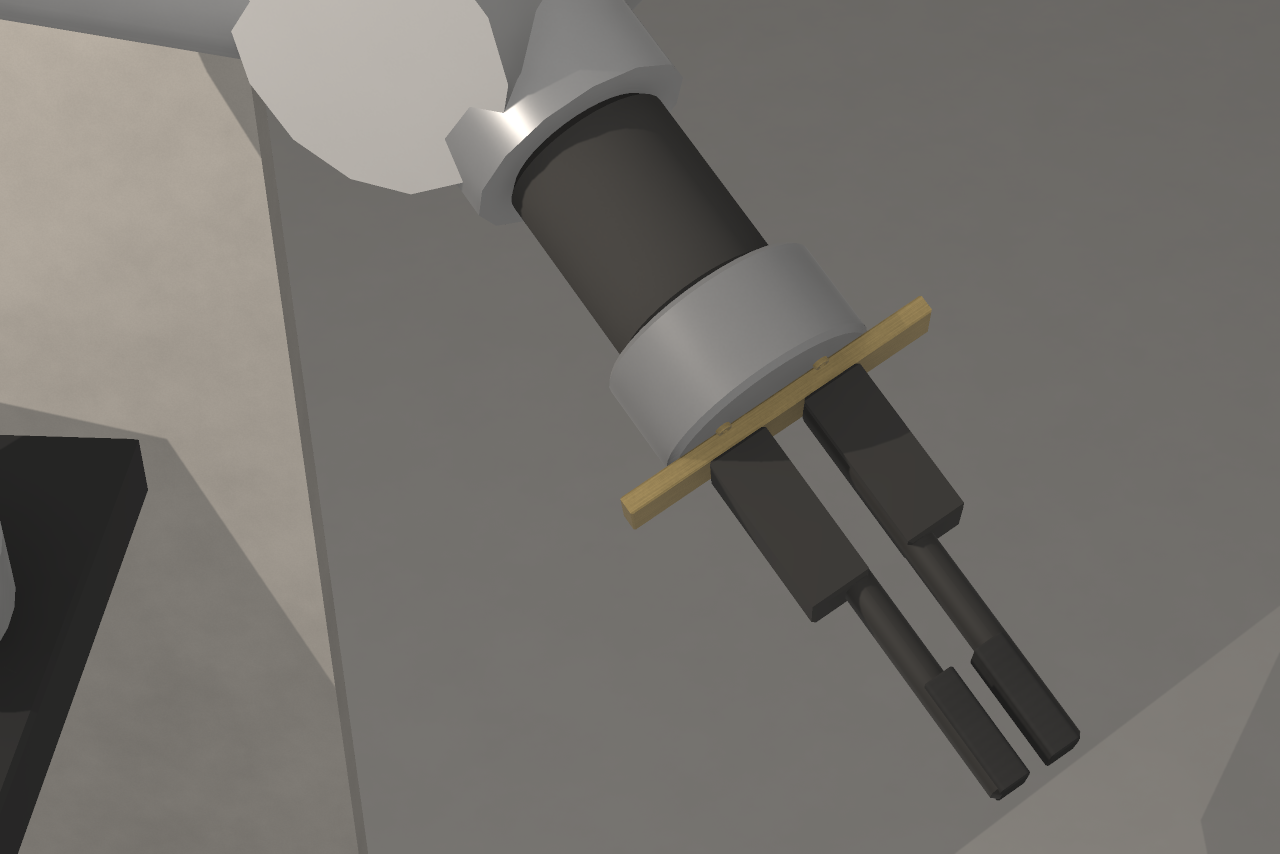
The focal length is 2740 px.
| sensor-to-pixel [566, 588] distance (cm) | 228.7 |
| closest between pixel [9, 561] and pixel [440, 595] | pixel [9, 561] |
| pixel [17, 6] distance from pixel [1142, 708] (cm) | 148.7 |
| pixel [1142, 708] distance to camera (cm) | 215.4 |
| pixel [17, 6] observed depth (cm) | 83.2 |
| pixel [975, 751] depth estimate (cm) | 75.8 |
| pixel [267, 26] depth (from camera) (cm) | 81.5 |
